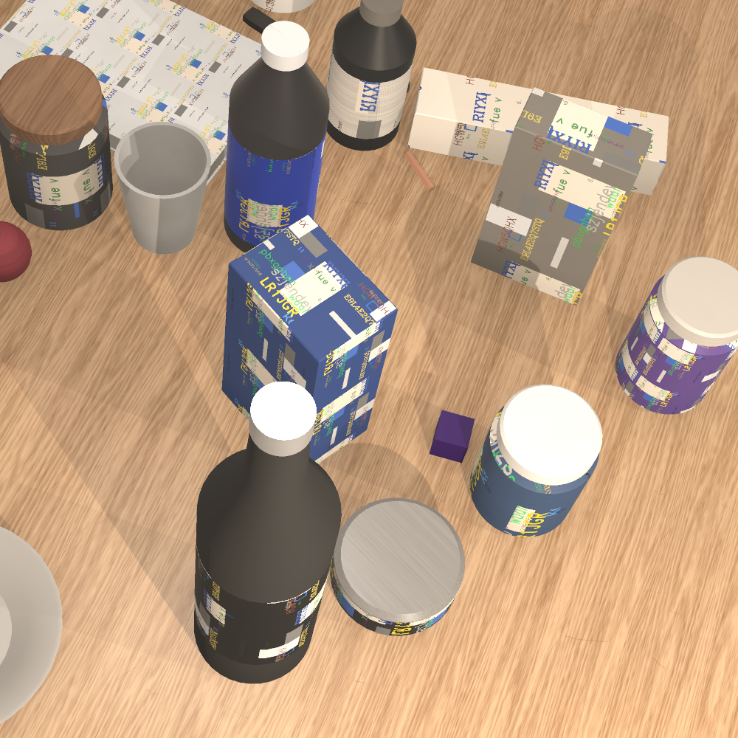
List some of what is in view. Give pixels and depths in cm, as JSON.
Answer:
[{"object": "box", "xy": [307, 330], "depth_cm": 81.7}, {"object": "jar", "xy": [681, 336], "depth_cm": 92.2}]

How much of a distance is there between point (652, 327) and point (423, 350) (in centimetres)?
16.7

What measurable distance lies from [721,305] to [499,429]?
0.577 ft

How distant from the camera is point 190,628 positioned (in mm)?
890

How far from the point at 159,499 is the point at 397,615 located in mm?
180

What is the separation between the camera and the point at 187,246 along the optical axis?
102.9 centimetres

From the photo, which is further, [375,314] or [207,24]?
[207,24]

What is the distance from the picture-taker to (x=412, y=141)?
1090 millimetres

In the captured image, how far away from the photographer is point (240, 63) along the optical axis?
1.094 meters

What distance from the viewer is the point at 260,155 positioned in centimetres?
92.7

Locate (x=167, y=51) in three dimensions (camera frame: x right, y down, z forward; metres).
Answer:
(-0.157, -0.248, 1.091)

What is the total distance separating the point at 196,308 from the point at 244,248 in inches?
2.38

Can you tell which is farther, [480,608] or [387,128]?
[387,128]

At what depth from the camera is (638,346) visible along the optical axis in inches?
37.99

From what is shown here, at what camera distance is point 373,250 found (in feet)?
3.434

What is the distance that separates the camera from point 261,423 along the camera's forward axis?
0.629 meters

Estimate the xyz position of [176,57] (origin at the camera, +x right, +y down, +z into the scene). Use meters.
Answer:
(-0.150, -0.243, 1.089)

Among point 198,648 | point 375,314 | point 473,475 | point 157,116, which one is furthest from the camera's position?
point 157,116
